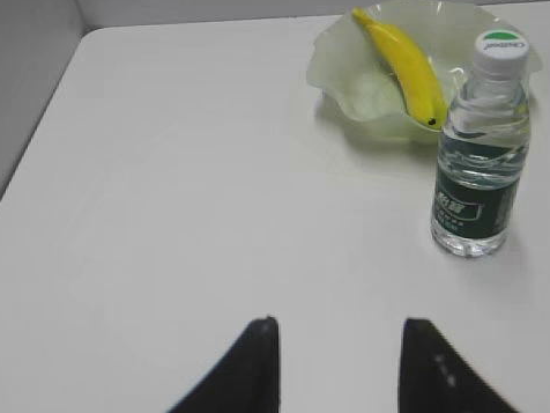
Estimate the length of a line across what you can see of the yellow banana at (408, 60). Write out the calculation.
Actual size ≈ 3.5 cm
Opposite edges: (390, 71), (423, 53)
Size in pixels = √((423 - 390)² + (71 - 53)²) = 38 px
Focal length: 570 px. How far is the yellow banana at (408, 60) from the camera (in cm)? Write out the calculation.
Depth = focal length × actual size / size in pixels = 570 × 3.5 / 38 = 52.5 cm
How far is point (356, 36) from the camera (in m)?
0.599
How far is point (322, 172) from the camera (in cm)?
51.1
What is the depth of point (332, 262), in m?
0.441
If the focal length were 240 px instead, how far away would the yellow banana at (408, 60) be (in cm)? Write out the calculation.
Depth = focal length × actual size / size in pixels = 240 × 3.5 / 38 = 22.1 cm
